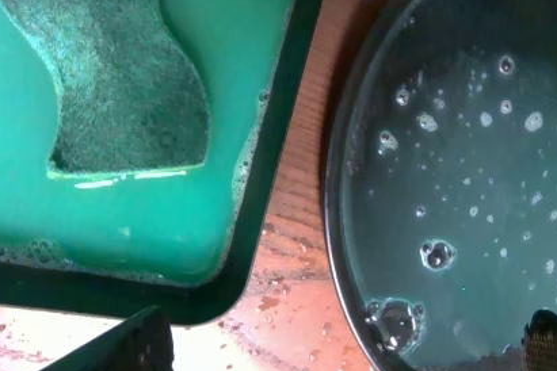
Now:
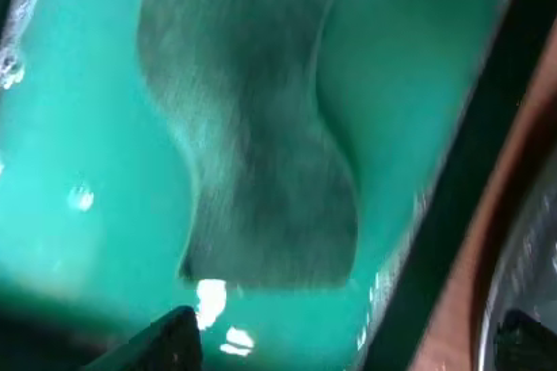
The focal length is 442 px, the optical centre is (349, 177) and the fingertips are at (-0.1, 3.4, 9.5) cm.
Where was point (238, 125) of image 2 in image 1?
[92, 29]
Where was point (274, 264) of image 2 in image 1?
[137, 146]
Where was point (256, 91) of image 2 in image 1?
out of view
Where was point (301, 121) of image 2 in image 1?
[149, 28]
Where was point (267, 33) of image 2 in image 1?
out of view
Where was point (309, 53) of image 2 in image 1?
out of view
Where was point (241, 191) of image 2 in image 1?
[101, 87]
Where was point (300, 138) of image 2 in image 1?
[149, 42]
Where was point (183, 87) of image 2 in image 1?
out of view
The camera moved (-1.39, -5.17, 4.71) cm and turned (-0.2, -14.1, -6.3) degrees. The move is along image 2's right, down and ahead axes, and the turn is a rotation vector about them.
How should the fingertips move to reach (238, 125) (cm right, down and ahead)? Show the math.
Same point in image 1: (92, 29)
Lens distortion: small
Corrected for the turn = (92, 29) rotated by (0.2, 14.1, 6.3) degrees = (237, 23)
Shift in y = 23 - 125 = -102 px
Pixels from centre = 23 - 177 = -154 px
Depth = (focal length * move down - pixels from centre * move ahead) / shift = (442 * (-5.17) - (-154) * 4.71) / (-102) = (-2285.14 - (-725.34)) / (-102) = -1559.8 / (-102) = 15.3 cm
Right of the camera = (x - centre x) * depth / focal length = (238 - 349) * 15.3 / 442 = -3.8 cm
Down from the camera = (y - centre y) * depth / focal length = (125 - 177) * 15.3 / 442 = -1.8 cm
Offset = (right, down, depth) - fingertips = (-3.8, -1.8, 15.3) - (-0.1, 3.4, 9.5) = (-3.7, -5.2, 5.8) cm
Would the fingertips close on that exact spot? no
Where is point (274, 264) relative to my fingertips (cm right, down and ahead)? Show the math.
Same point in image 1: (137, 146)
Lens distortion: small
Corrected for the turn = (137, 146) rotated by (0.2, 14.1, 6.3) degrees = (263, 131)
Shift in y = 131 - 264 = -133 px
Pixels from centre = 131 - 177 = -46 px
Depth = (focal length * move down - pixels from centre * move ahead) / shift = (442 * (-5.17) - (-46) * 4.71) / (-133) = (-2285.14 - (-216.66)) / (-133) = -2068.48 / (-133) = 15.6 cm
Right of the camera = (x - centre x) * depth / focal length = (274 - 349) * 15.6 / 442 = -2.6 cm
Down from the camera = (y - centre y) * depth / focal length = (264 - 177) * 15.6 / 442 = 3.1 cm
Offset = (right, down, depth) - fingertips = (-2.6, 3.1, 15.6) - (-0.1, 3.4, 9.5) = (-2.5, -0.3, 6.1) cm
Would the fingertips close on that exact spot? no
